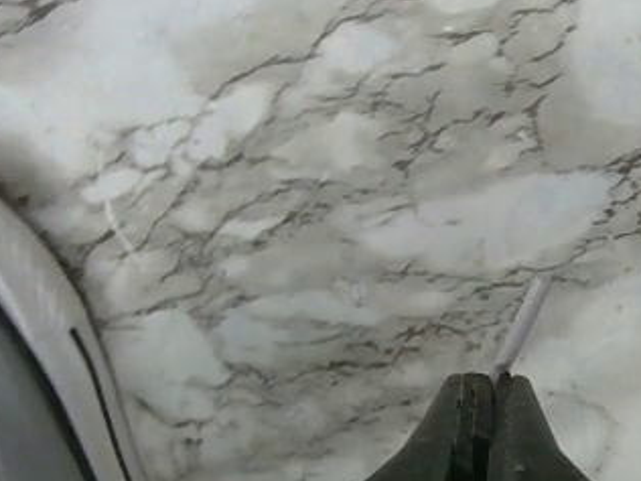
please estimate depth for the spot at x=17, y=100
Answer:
Roughly 0.312 metres from the viewpoint.
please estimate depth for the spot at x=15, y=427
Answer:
Roughly 0.287 metres from the viewpoint.
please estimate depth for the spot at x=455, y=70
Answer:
Roughly 0.244 metres from the viewpoint.
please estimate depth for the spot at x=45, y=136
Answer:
Roughly 0.310 metres from the viewpoint.
